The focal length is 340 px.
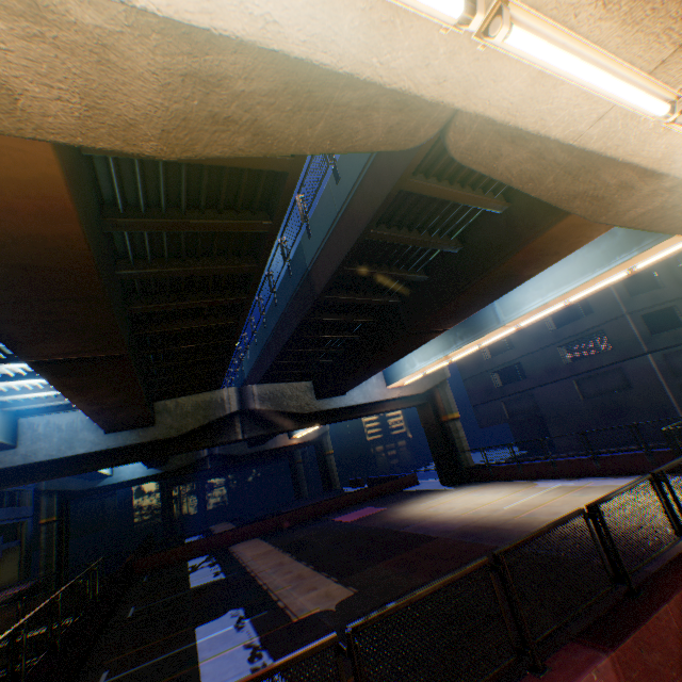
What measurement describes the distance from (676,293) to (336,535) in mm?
27783

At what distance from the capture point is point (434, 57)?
2.22 metres

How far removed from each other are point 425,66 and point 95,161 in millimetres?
5745

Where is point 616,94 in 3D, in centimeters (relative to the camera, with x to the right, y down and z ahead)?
(218, -196, 270)

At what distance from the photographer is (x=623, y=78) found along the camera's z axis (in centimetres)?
270

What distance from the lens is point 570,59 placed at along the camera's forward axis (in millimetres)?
2342

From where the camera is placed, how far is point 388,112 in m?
3.93

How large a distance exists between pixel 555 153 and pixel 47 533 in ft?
159

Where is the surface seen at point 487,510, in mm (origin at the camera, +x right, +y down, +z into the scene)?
(6751, 7831, 15711)

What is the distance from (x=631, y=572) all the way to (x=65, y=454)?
20339 millimetres

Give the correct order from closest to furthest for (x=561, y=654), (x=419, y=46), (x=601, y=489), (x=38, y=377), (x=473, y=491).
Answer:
(x=419, y=46)
(x=561, y=654)
(x=38, y=377)
(x=601, y=489)
(x=473, y=491)

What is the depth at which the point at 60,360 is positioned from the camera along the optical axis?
8344 millimetres

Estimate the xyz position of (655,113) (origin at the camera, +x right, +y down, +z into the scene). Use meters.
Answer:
(2.77, -2.00, 3.00)

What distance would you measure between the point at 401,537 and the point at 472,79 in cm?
1636

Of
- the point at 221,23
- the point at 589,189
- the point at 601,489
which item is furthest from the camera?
the point at 601,489

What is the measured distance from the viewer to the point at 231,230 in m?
7.56

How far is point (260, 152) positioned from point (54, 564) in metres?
46.6

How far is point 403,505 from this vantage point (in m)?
22.0

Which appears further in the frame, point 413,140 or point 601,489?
point 601,489

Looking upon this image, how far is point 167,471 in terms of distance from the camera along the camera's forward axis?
39594 mm

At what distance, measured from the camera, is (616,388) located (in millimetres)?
25469

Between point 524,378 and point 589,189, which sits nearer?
point 589,189

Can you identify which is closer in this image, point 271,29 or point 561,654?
point 271,29
